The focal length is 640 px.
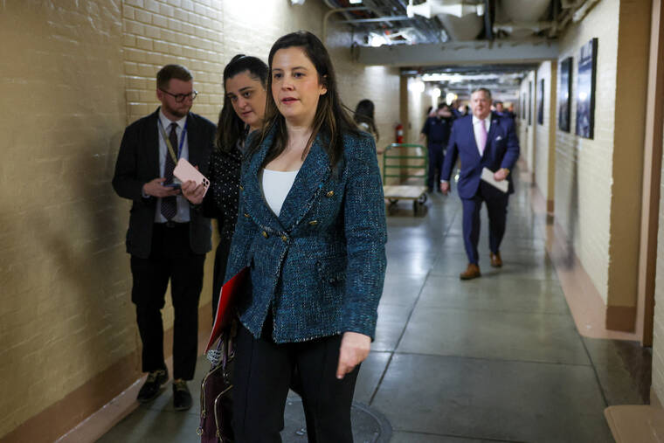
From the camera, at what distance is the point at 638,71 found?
4.25m

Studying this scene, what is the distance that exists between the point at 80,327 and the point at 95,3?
1647mm

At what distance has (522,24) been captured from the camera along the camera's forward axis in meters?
8.00

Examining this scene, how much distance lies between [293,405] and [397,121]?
12.0 m

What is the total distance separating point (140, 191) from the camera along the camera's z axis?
3172 mm

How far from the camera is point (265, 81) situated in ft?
8.93

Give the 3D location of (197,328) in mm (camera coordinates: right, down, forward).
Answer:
(-716, 570, 3393)

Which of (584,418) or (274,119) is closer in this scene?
(274,119)

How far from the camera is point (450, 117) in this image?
13430mm

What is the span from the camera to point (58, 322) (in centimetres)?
306

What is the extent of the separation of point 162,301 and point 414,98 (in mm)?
16016

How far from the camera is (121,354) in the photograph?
11.8ft

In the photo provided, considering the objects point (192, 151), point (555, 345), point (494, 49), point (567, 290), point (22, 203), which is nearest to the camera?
point (22, 203)

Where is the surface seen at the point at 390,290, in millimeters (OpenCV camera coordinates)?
(527, 617, 5711)

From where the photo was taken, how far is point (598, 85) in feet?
17.0

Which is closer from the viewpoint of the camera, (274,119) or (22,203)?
(274,119)

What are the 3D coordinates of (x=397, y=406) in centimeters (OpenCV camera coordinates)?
(34, 98, 338)

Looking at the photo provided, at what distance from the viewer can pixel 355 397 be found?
3.49 meters

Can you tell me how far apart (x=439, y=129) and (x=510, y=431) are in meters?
10.5

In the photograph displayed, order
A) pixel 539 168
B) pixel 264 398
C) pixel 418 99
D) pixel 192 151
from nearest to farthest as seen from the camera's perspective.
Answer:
pixel 264 398
pixel 192 151
pixel 539 168
pixel 418 99

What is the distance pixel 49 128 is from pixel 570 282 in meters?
4.59

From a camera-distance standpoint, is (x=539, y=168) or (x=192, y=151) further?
(x=539, y=168)

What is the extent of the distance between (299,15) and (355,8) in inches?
33.1
